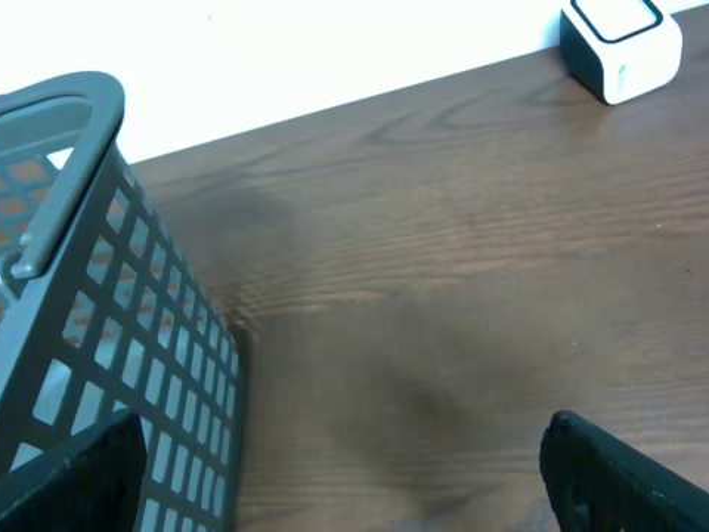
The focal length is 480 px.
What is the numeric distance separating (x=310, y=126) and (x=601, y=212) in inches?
15.85

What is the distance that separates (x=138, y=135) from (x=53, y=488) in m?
0.768

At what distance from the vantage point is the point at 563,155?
526 millimetres

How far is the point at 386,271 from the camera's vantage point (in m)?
0.495

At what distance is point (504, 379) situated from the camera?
0.396m

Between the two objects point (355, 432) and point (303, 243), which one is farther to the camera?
point (303, 243)

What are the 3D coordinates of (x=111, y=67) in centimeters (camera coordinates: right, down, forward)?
(-33.7, -27.6, 65.0)

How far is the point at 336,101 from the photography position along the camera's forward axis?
706mm

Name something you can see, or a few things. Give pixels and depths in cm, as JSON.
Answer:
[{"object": "basket", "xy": [170, 362], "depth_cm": 29.9}]

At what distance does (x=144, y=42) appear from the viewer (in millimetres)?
628

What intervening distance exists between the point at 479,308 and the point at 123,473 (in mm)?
387

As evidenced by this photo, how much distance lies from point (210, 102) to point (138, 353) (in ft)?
1.743

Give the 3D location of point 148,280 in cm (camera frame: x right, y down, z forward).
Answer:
(-12.6, 0.9, 28.8)

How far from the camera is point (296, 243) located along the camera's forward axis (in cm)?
55.3

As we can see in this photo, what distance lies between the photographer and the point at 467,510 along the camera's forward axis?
1.130ft

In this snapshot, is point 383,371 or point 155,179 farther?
point 155,179

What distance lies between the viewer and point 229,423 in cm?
38.8

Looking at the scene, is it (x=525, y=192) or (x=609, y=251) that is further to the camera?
(x=525, y=192)
